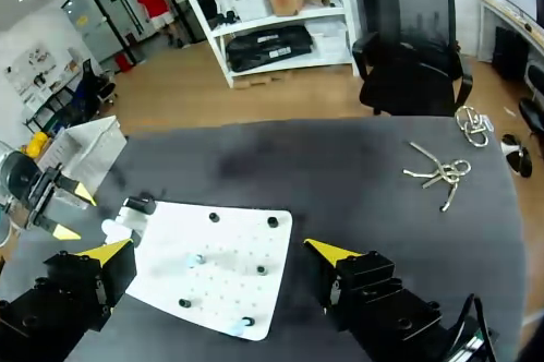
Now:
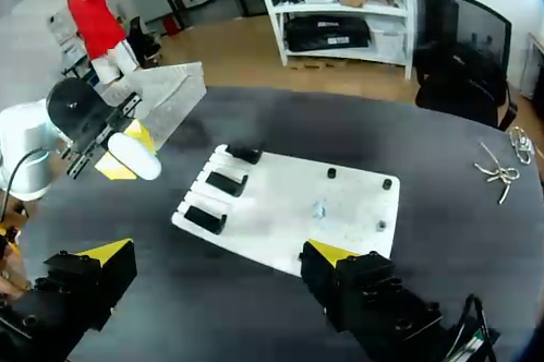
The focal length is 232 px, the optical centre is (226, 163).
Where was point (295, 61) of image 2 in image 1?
[241, 81]
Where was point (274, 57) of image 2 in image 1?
[220, 80]
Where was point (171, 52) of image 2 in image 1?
[125, 90]
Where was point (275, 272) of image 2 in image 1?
[167, 315]
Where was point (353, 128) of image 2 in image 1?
[247, 160]
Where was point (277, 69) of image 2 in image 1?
[223, 93]
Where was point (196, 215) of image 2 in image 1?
hidden
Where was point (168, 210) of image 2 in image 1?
hidden
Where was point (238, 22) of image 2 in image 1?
[186, 50]
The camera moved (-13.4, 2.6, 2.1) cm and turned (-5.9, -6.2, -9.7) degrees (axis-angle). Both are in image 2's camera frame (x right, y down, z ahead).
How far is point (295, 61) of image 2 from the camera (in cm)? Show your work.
In image 1: (241, 81)
Lens distortion: too large to triangulate
Estimated depth: about 189.6 cm
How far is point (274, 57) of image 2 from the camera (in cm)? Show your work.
In image 1: (220, 80)
Lens distortion: too large to triangulate
Estimated depth: about 212.4 cm
